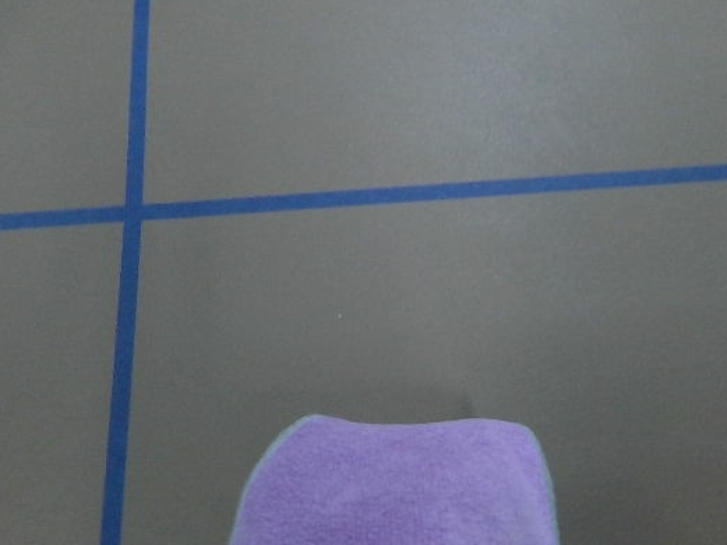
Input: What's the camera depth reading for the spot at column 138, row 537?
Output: 32.2cm
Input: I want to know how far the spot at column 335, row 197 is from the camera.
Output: 37.8cm
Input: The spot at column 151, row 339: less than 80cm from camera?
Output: yes
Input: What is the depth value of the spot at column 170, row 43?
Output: 41.7cm
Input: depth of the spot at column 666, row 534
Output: 31.1cm
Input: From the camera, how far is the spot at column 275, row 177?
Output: 38.3cm
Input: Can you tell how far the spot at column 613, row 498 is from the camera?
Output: 31.8cm
